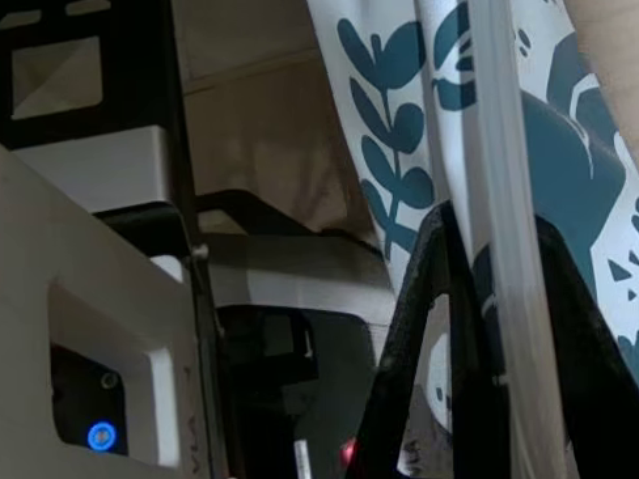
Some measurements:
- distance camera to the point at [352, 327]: 82cm
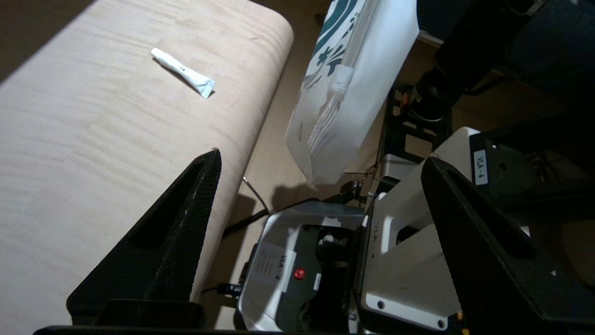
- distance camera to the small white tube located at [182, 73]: 30cm
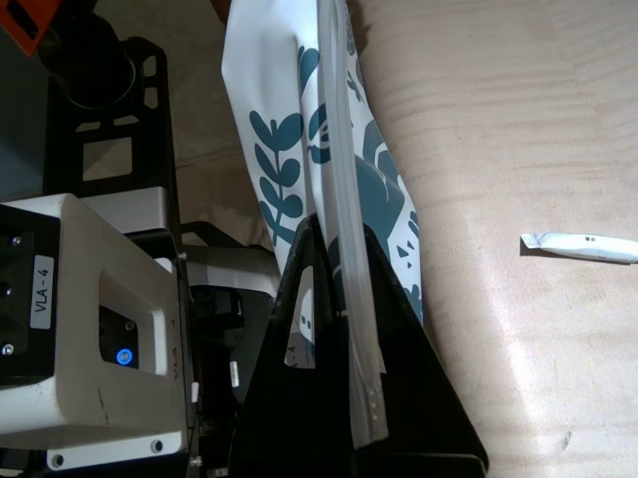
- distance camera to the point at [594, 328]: 27cm
